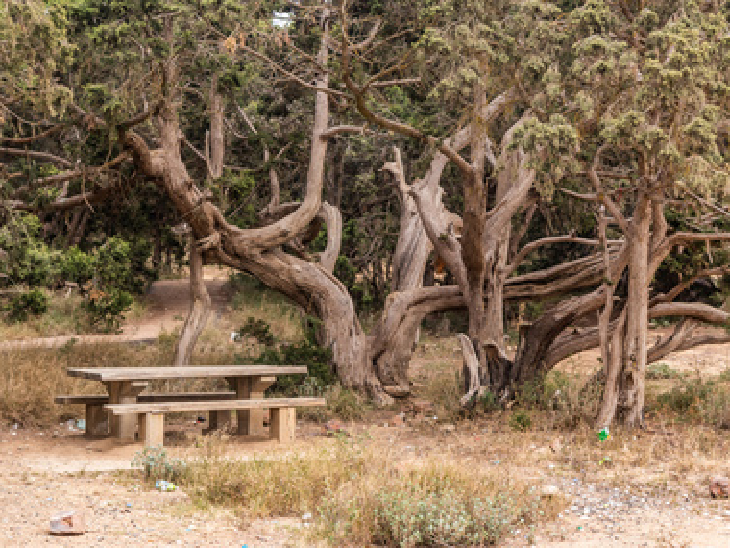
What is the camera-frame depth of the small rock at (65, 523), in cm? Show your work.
Edges: (48, 524), (85, 523)
True size across the line of sight ~ 21.9 cm
Apparent size = sqrt((85 - 48)**2 + (524 - 523)**2) = 37 px
Focal length ~ 920 px
Distance = focal length * true size / apparent size = 920 * 21.9 / 37 = 544.5 cm
